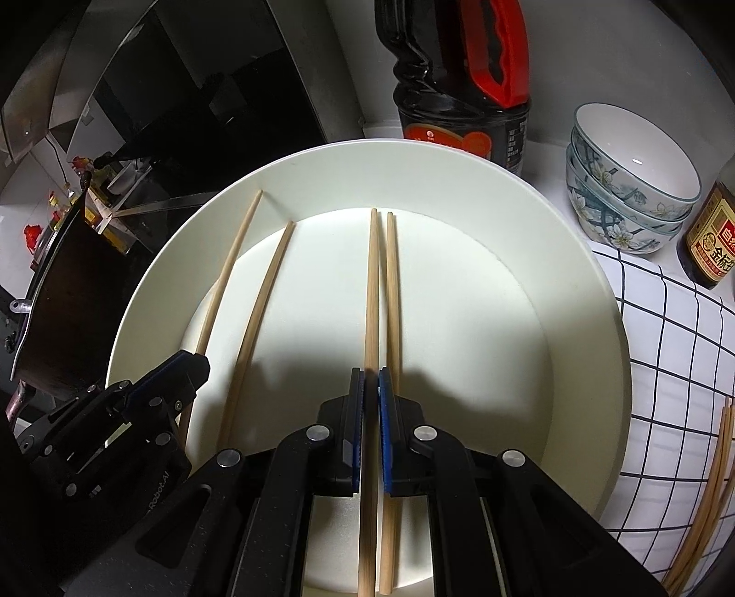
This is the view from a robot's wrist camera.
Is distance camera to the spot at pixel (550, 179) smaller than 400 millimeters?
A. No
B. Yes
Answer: B
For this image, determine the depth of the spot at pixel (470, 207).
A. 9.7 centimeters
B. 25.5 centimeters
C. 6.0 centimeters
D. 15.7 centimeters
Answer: D
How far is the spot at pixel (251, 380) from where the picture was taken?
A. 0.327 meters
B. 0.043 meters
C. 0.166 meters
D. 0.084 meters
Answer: C
